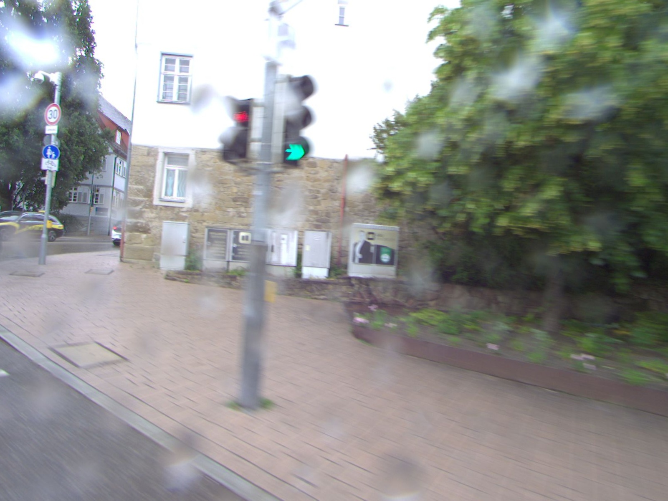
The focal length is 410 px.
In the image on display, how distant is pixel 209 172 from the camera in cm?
1319

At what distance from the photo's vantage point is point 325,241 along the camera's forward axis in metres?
12.6

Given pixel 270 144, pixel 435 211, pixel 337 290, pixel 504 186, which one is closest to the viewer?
pixel 270 144

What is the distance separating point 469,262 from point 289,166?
28.0 feet

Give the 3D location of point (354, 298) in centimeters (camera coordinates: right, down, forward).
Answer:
(53, 125, 1118)

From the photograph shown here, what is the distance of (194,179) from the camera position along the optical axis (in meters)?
13.1

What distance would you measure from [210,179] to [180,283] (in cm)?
393

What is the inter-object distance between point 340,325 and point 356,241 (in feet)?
16.4

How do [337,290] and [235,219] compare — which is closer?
[337,290]

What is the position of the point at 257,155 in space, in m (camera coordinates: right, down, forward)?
(-0.72, -0.85, 3.84)

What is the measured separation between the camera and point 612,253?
5.55 metres

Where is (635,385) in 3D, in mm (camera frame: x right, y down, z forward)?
(3447, 1488, 4845)

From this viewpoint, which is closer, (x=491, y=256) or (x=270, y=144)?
(x=270, y=144)

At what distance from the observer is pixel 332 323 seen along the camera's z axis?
25.9 ft

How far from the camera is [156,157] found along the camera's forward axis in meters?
13.1

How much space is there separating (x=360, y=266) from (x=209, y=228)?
4720 mm

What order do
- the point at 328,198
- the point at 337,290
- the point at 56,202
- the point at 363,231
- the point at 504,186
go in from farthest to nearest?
the point at 56,202 > the point at 328,198 > the point at 363,231 > the point at 337,290 > the point at 504,186

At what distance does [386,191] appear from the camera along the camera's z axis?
21.5 feet

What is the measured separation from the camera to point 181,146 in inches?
517

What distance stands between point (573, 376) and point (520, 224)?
1932 millimetres

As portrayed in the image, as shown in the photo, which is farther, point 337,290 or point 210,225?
point 210,225

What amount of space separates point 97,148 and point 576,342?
32.9m

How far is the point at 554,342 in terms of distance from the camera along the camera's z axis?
6.16m
